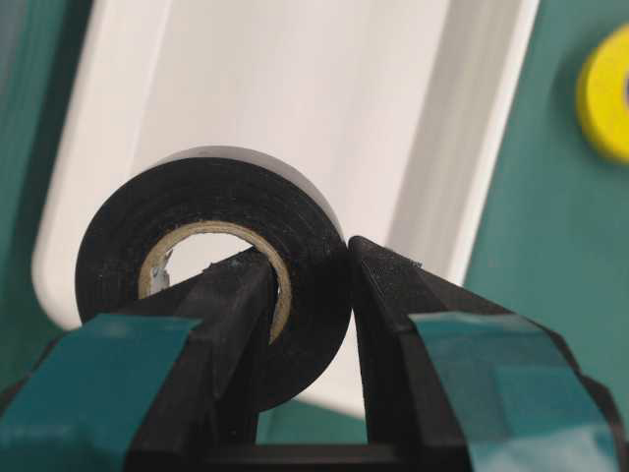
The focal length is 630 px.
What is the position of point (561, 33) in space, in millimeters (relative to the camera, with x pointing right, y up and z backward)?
(148, 114, -359)

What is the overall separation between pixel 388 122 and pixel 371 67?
3.4 cm

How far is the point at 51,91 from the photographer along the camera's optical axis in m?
0.375

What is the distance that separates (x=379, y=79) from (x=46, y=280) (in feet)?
0.707

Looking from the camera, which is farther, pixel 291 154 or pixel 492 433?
pixel 291 154

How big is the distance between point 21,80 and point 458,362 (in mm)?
363

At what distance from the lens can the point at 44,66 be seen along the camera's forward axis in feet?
1.230

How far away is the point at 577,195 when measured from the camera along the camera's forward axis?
0.361 meters

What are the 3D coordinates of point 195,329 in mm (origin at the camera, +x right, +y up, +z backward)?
(-17, -16, -98)

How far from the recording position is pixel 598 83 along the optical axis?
0.342m

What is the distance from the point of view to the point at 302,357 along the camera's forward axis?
0.519 ft

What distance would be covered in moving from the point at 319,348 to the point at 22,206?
284 mm

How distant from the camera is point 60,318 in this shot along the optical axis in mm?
330

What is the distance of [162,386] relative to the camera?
0.085 m

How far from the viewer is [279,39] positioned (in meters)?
0.367

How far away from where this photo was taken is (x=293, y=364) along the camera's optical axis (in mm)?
158

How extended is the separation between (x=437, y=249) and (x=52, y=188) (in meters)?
0.208

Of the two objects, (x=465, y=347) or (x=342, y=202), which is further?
(x=342, y=202)

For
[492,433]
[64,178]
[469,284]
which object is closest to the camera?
[492,433]

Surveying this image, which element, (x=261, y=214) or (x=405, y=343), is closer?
(x=405, y=343)

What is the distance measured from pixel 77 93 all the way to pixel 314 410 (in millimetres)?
222

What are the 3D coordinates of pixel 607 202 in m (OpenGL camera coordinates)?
(0.175, 0.017, -0.360)

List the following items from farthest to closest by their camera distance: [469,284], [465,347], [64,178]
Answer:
[469,284] > [64,178] > [465,347]
